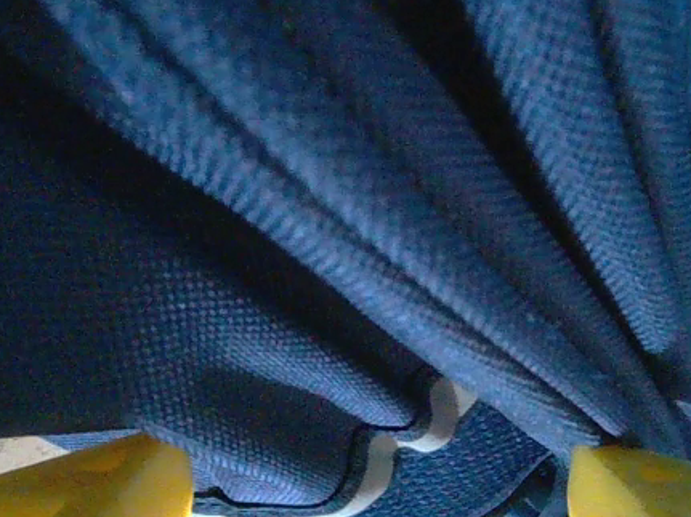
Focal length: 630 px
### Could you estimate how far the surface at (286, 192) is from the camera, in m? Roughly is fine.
Maybe 0.06 m.

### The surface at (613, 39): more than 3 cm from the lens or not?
Yes

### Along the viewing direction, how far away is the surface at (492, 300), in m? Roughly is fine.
Maybe 0.07 m.

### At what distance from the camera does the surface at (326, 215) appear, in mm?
The surface at (326, 215) sits about 62 mm away.

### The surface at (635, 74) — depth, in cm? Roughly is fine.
I'd say 6 cm.

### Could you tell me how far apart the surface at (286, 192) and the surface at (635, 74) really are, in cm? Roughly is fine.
It's about 4 cm.

